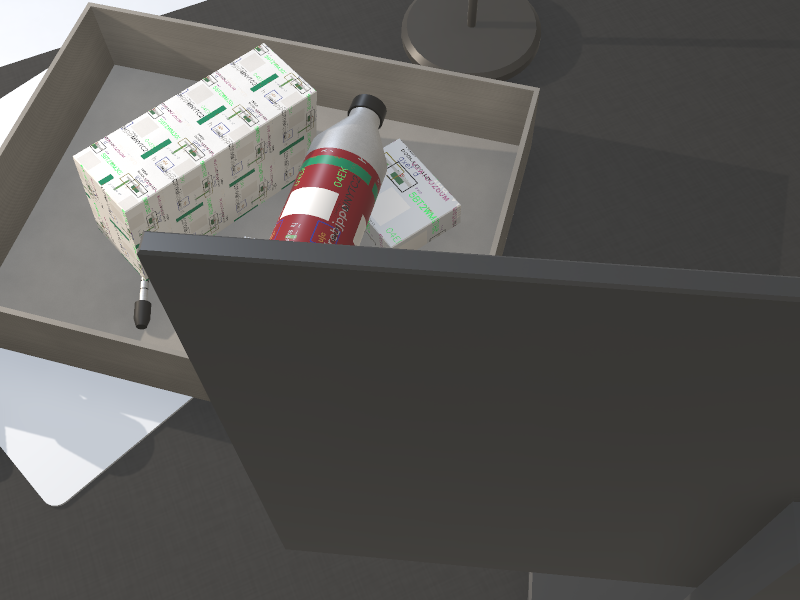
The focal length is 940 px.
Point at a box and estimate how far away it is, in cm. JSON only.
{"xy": [202, 154], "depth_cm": 69.5}
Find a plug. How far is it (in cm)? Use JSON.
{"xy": [142, 307], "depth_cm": 74.0}
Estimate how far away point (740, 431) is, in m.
0.332
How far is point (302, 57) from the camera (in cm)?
80.3
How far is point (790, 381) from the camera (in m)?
0.295
